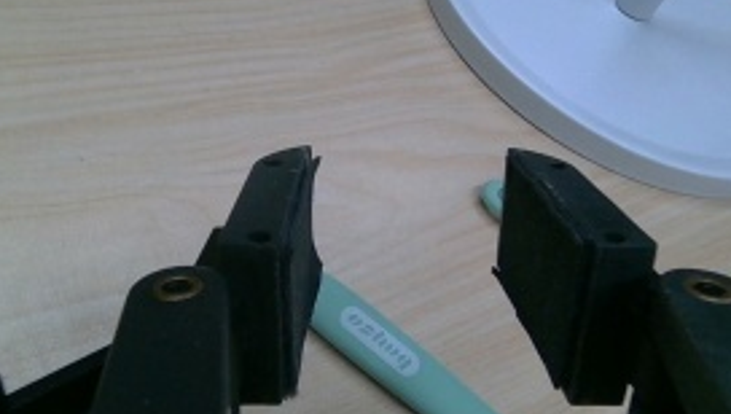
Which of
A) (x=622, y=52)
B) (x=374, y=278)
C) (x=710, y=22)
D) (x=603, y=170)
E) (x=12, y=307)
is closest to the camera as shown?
(x=12, y=307)

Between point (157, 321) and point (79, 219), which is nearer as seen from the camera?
point (157, 321)

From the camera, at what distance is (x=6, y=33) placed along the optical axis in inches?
7.33

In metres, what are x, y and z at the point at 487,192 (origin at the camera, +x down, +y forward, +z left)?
(-0.005, 0.196, -0.041)

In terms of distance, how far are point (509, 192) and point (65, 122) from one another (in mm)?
136

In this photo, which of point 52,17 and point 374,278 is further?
point 52,17

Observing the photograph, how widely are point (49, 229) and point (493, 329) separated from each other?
0.415ft

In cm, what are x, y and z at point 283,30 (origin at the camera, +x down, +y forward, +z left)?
(-6.7, 22.2, 3.1)

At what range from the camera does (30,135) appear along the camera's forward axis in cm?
16.8

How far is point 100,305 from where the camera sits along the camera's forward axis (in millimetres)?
147

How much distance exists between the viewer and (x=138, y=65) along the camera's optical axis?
0.635ft

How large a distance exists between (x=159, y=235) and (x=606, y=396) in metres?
0.122

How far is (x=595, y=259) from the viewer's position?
77 millimetres

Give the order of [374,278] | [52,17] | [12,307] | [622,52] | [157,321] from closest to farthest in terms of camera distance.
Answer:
[157,321] < [12,307] < [374,278] < [52,17] < [622,52]

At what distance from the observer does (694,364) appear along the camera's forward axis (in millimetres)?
62

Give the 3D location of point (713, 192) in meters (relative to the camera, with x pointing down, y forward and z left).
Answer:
(-0.006, 0.230, -0.139)

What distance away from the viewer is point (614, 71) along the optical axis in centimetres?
24.7

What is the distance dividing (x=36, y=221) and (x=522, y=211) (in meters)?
0.127

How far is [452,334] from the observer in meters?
0.169

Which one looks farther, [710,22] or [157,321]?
[710,22]

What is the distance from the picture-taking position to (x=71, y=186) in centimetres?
16.3

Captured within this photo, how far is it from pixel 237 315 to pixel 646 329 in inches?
2.15

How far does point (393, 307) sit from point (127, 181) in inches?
3.34
